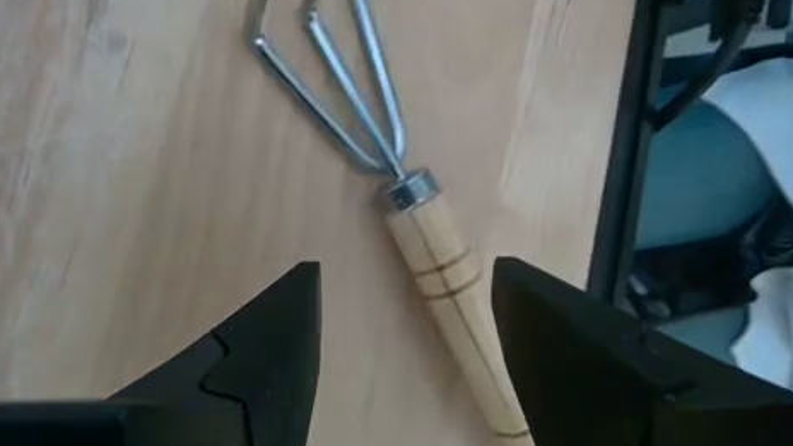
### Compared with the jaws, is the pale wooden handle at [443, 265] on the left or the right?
Right.

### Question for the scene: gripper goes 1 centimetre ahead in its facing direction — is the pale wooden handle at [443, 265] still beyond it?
Yes.

